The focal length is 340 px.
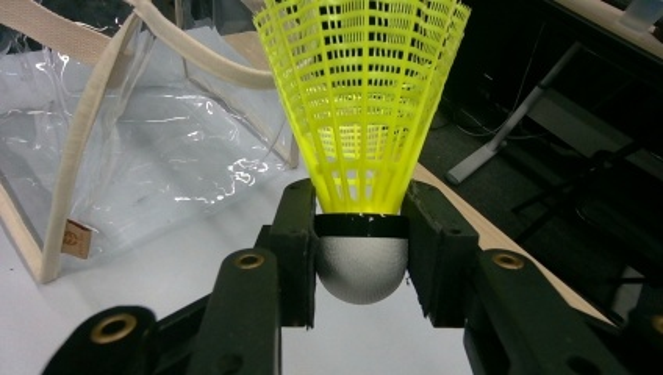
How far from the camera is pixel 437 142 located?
153.2cm

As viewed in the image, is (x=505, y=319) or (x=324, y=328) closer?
(x=505, y=319)

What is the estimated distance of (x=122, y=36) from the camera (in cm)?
19.7

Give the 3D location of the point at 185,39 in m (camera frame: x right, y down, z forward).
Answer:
(-0.067, -0.068, 0.156)

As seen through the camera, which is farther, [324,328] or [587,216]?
[587,216]

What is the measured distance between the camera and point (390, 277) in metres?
0.09

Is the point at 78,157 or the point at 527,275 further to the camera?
the point at 78,157

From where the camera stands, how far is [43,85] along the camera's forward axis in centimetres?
34.9

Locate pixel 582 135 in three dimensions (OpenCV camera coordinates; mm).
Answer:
(947, -195, 1269)

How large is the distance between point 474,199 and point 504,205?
5.27 inches

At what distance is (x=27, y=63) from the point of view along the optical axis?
1.135 feet

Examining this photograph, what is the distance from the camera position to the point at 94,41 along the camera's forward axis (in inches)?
8.78

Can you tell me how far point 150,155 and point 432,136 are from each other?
1380mm

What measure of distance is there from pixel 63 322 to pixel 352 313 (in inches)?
8.57

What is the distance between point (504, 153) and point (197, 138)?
1555 millimetres

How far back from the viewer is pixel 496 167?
1.52 meters

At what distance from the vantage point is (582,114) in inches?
49.12
